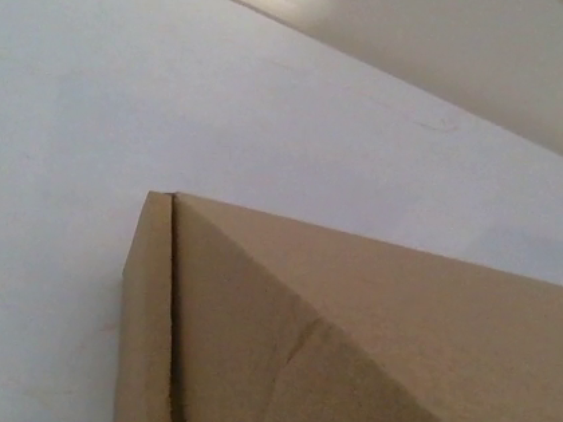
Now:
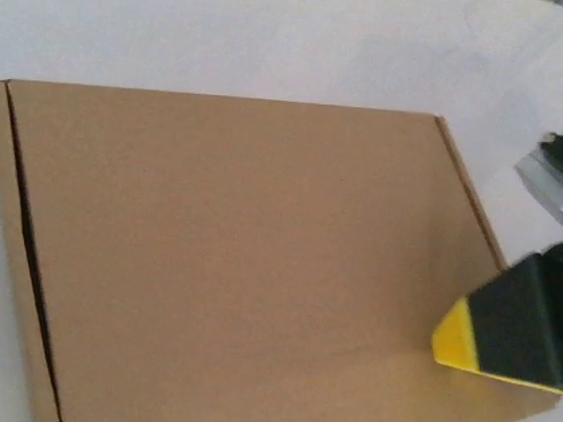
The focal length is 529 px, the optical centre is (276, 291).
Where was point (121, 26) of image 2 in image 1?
[326, 144]
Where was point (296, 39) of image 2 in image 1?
[473, 191]
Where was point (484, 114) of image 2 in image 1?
out of view
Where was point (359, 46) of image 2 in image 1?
[527, 209]
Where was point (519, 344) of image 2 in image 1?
out of view
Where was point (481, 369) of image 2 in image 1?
out of view
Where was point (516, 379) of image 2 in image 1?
out of view
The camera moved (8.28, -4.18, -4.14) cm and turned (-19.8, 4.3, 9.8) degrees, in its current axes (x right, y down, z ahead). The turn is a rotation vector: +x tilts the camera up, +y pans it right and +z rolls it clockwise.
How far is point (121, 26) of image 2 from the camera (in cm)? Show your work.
Same point in image 1: (326, 144)
Lens distortion: small
Corrected for the turn = (326, 144) rotated by (19.8, -4.3, -9.8) degrees = (243, -87)
Shift in x = 243 − 121 = 122 px
Pixels from centre = 243 − 276 = -33 px
Depth = (focal length × move right − pixels from centre × move ahead) ÷ shift = (529 × 8.28 − (-33) × (-4.14)) ÷ 122 = (4380.12 − 136.62) ÷ 122 = 4243.5 ÷ 122 = 34.8 cm
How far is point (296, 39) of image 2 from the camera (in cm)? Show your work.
Same point in image 1: (473, 191)
Lens distortion: small
Corrected for the turn = (473, 191) rotated by (19.8, -4.3, -9.8) degrees = (415, -49)
Shift in x = 415 − 296 = 119 px
Pixels from centre = 415 − 276 = 139 px
Depth = (focal length × move right − pixels from centre × move ahead) ÷ shift = (529 × 8.28 − 139 × (-4.14)) ÷ 119 = (4380.12 − (-575.46)) ÷ 119 = 4955.58 ÷ 119 = 41.6 cm
